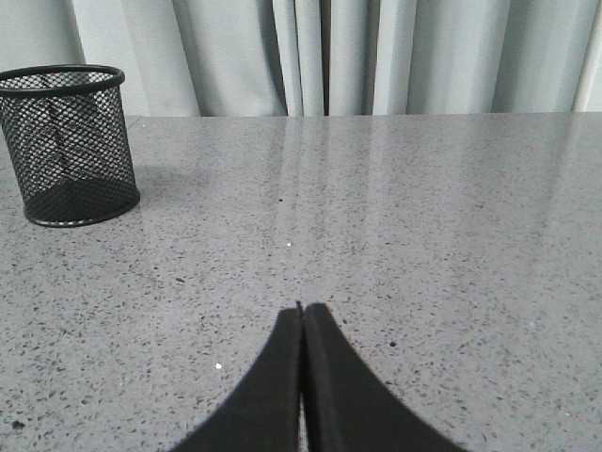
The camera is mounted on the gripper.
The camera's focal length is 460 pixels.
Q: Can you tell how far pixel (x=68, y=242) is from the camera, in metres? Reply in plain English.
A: The distance from the camera to pixel (x=68, y=242) is 0.308 m.
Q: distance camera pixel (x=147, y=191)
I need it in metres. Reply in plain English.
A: The camera is separated from pixel (x=147, y=191) by 0.383 m.
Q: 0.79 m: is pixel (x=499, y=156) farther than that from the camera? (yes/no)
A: no
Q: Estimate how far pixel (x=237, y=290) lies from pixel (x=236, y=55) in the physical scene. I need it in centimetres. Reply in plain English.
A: The vector from pixel (x=236, y=55) to pixel (x=237, y=290) has a length of 41.6 cm.
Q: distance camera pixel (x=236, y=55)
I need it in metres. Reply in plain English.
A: Pixel (x=236, y=55) is at a depth of 0.593 m.
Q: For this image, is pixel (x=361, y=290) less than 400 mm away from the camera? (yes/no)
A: yes
